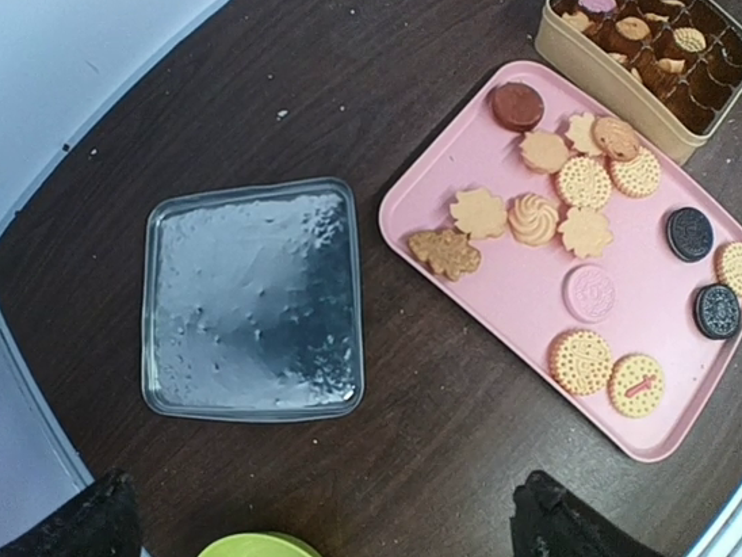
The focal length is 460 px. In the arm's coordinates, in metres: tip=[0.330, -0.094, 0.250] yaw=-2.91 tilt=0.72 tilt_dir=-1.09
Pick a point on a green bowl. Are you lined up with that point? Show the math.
Green bowl: at (243, 554)
Going straight down, the gripper lands at: (395, 427)
Gap right in the image ≈ -0.112 m
Gap up in the image ≈ -0.104 m
Image right, in the arm's axes = (cos(yaw), sin(yaw)) = (cos(-2.91), sin(-2.91)) = (-0.973, -0.230)
Image up, in the arm's axes = (-sin(yaw), cos(yaw)) = (0.230, -0.973)
Move = gap right × image right + gap up × image up = -0.112 × (-0.973, -0.230) + (-0.104) × (0.230, -0.973) = (0.085, 0.127) m
Goal = tip + move = (0.330, -0.094) + (0.085, 0.127) = (0.415, 0.033) m
Distance to move = √(0.085² + 0.127²) = 0.153 m
Lined up (within 0.02 m)? 0.153 ≥ 0.02, so no
